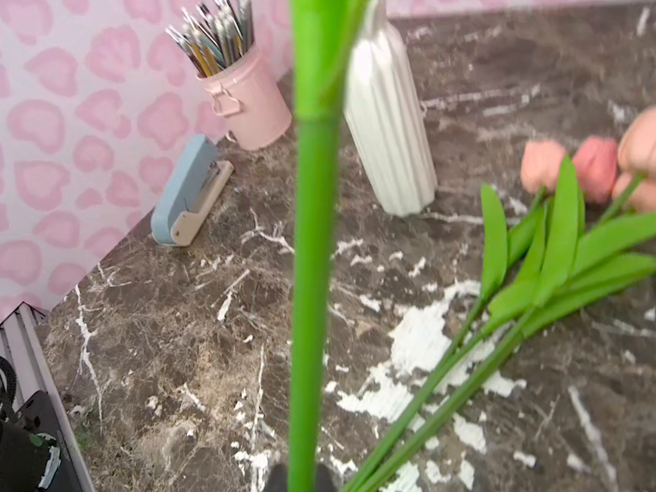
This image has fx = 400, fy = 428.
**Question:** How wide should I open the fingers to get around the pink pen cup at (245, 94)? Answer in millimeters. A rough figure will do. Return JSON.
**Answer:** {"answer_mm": 85}

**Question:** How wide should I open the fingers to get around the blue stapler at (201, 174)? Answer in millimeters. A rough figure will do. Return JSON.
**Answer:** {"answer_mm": 64}

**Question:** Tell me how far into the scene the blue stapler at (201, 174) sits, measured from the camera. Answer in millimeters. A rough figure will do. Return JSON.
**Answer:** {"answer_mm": 543}

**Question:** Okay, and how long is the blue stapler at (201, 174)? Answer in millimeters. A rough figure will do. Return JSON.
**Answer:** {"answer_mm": 147}

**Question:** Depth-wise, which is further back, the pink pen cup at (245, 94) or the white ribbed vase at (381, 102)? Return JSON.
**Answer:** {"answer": "pink pen cup"}

